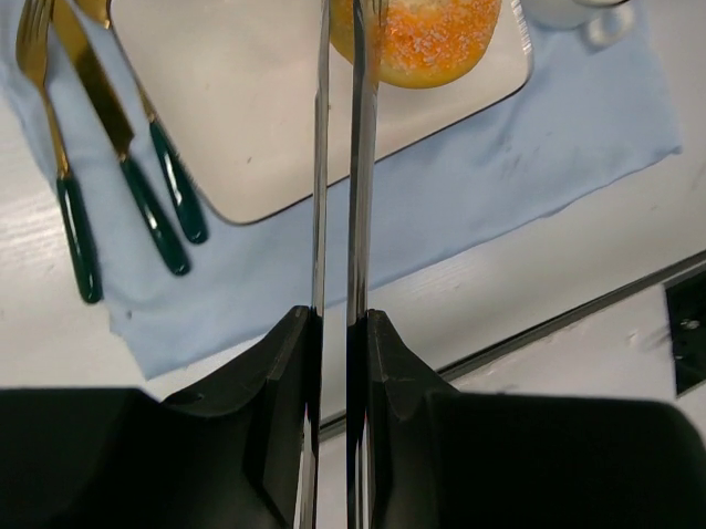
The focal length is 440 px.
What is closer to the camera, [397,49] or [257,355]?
[257,355]

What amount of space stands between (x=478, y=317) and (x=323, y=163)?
182 millimetres

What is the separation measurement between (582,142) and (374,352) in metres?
0.34

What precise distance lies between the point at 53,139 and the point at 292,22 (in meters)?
0.16

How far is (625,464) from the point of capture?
0.03m

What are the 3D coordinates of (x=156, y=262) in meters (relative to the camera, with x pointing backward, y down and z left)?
(-0.288, -0.001, 0.131)

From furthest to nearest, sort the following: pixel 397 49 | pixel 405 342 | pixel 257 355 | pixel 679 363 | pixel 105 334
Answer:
pixel 679 363
pixel 405 342
pixel 105 334
pixel 397 49
pixel 257 355

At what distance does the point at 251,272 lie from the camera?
0.31 m

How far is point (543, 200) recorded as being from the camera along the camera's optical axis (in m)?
0.36

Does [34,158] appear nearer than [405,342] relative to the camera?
Yes

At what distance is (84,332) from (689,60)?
1.742 feet

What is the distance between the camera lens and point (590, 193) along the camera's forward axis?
1.221ft

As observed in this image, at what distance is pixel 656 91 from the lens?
363 millimetres

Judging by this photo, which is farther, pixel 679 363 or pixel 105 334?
pixel 679 363

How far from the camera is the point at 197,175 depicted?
26.6 cm

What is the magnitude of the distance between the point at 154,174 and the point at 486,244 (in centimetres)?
25.2

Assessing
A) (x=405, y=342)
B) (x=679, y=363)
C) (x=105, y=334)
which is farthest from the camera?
(x=679, y=363)

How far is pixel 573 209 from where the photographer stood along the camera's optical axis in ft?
1.22

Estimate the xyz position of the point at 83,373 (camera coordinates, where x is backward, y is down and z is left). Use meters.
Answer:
(-0.292, 0.074, 0.183)

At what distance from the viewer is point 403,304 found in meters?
0.34

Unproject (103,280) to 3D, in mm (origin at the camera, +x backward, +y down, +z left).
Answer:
(-282, 11, 163)

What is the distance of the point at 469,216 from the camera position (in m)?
0.34

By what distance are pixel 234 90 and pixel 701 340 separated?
47.8 cm
